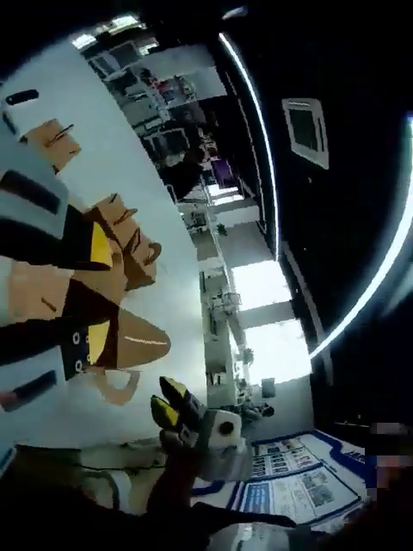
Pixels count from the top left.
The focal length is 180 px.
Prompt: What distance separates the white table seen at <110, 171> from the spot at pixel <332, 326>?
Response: 3.89 meters

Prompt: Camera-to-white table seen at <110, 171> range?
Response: 0.43 meters

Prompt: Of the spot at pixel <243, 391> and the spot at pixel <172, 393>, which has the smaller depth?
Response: The spot at pixel <172, 393>

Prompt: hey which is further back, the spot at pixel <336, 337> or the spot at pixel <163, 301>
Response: The spot at pixel <336, 337>

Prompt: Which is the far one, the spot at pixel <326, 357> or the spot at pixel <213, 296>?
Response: The spot at pixel <213, 296>

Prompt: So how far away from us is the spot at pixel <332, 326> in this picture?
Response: 2.68 meters

